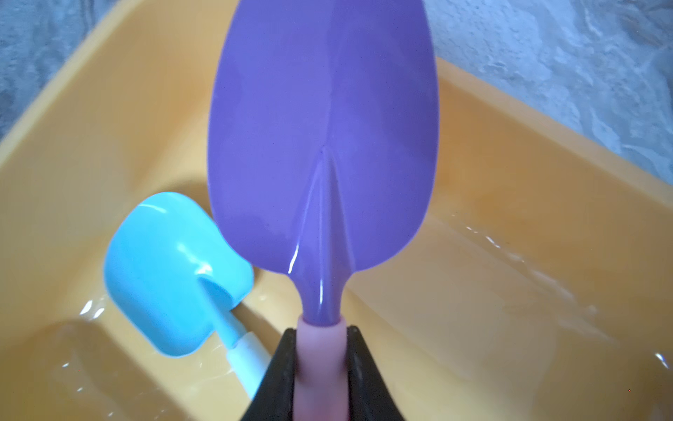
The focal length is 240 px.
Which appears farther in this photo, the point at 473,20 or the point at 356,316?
the point at 473,20

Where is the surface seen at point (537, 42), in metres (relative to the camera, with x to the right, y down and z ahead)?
(0.149, -0.110, 0.166)

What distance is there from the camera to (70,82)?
0.294 ft

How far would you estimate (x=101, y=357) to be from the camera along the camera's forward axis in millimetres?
139

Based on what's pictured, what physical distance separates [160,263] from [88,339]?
0.195 ft

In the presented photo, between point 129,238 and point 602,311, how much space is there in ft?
0.89

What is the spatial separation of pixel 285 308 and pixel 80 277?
0.384 feet

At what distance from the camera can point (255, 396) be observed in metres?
0.06

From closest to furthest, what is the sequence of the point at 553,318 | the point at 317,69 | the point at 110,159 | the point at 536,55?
the point at 317,69 → the point at 110,159 → the point at 553,318 → the point at 536,55

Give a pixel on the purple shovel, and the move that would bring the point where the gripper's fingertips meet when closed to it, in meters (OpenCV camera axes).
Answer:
[324,146], offset (-0.002, -0.067, -0.028)

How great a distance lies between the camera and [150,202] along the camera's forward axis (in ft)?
0.44

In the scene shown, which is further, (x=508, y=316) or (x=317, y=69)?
(x=508, y=316)

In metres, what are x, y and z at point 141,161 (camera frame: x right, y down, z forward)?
(-0.101, -0.024, 0.128)

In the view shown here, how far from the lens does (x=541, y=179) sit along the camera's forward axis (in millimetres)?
105

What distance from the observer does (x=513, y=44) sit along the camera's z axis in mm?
167

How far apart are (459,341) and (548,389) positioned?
0.170 feet

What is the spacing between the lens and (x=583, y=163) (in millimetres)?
89

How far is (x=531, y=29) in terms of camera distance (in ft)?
0.55
